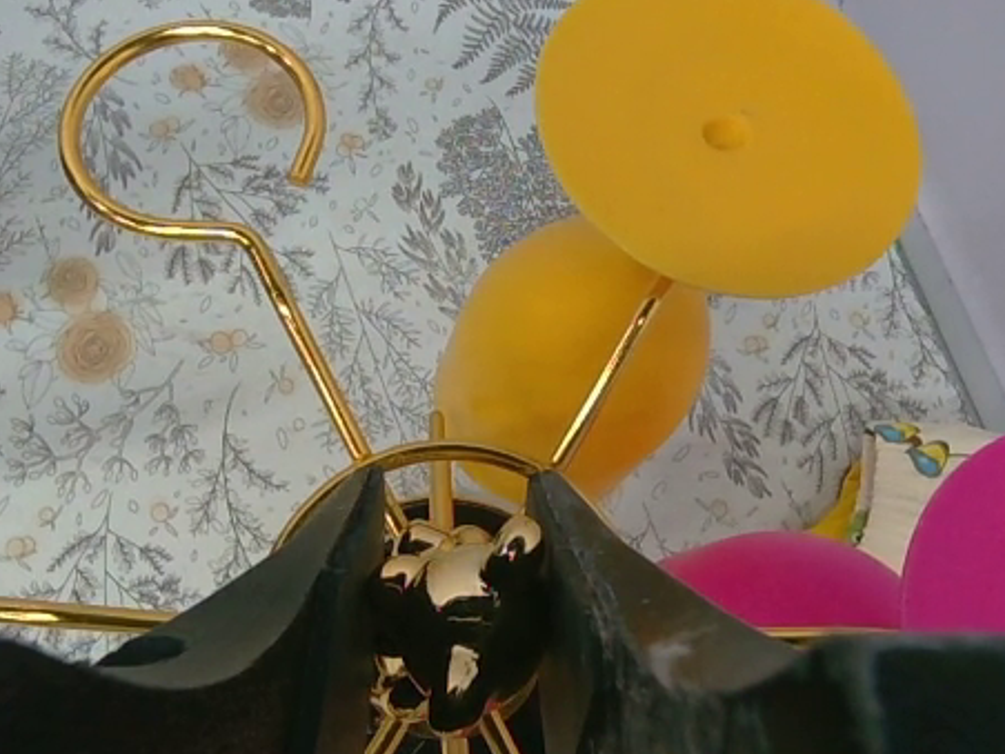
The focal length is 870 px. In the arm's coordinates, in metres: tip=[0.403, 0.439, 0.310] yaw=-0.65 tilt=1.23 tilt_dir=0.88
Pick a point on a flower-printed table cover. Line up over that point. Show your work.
Flower-printed table cover: pixel (92, 392)
Where the gripper would land: (392, 621)
Offset right in the image ~ -0.159 m
Offset up in the image ~ 0.112 m
Image right, in the arm's axes = (cos(yaw), sin(yaw)) = (cos(-0.65), sin(-0.65)) = (0.796, -0.605)
Image up, in the arm's axes = (-sin(yaw), cos(yaw)) = (0.605, 0.796)
Move = offset right * image right + offset up * image up = -0.159 * (0.796, -0.605) + 0.112 * (0.605, 0.796) = (-0.059, 0.185) m
Goal = tip + move = (0.403, 0.439) + (-0.059, 0.185) = (0.344, 0.624) m
Distance to move = sqrt((-0.059)**2 + 0.185**2) = 0.194 m
Lined up before moving (within 0.02 m)? 0.194 >= 0.02, so no
